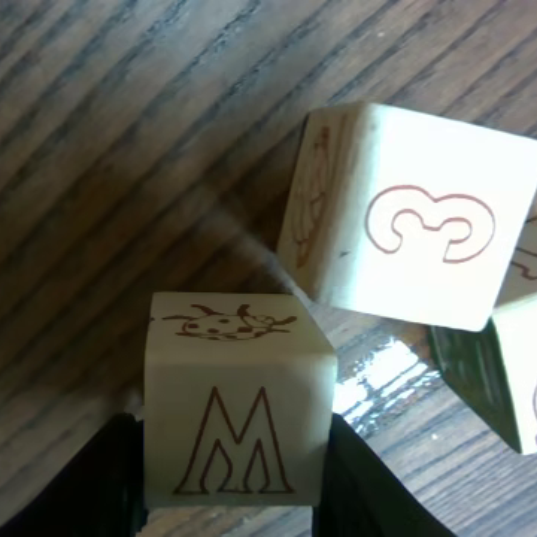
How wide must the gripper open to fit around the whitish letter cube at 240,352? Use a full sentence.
The whitish letter cube at 240,352 has a width of 1.2 inches.
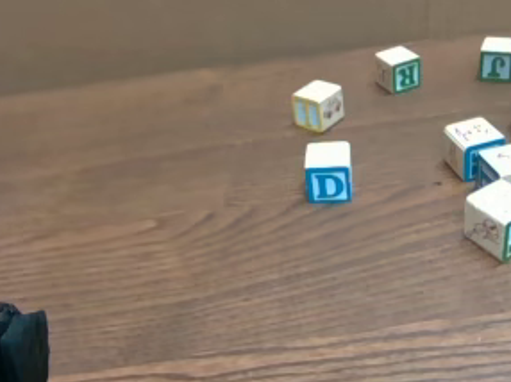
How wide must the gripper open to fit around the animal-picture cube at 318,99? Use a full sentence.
The animal-picture cube at 318,99 has a width of 1.6 inches.
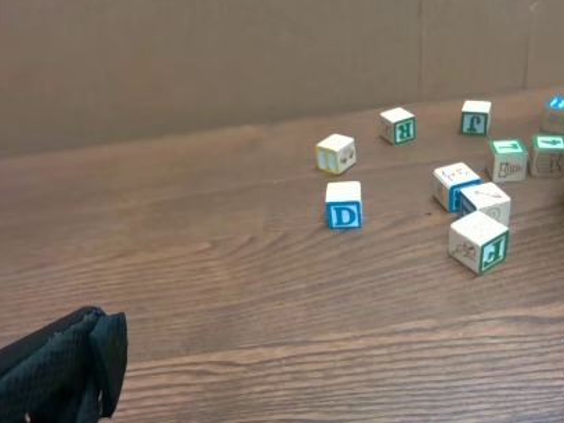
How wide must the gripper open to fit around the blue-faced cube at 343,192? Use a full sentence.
The blue-faced cube at 343,192 has a width of 1.2 inches.
